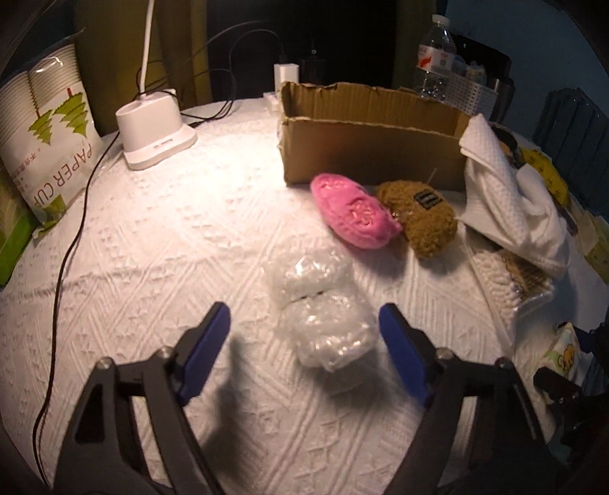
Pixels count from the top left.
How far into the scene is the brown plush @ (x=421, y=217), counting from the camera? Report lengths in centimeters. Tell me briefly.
The estimated depth of the brown plush @ (x=421, y=217) from the camera is 15.3cm.

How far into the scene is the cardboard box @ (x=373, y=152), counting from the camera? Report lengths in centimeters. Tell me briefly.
The estimated depth of the cardboard box @ (x=373, y=152) from the camera is 17.9cm.

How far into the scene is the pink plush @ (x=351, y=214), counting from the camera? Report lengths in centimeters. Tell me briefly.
The estimated depth of the pink plush @ (x=351, y=214) from the camera is 14.8cm.

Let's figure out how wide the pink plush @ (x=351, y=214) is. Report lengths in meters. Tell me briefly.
The pink plush @ (x=351, y=214) measures 0.036m across.

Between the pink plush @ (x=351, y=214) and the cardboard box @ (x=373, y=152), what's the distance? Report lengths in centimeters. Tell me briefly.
The distance separating the pink plush @ (x=351, y=214) and the cardboard box @ (x=373, y=152) is roughly 7.2cm.

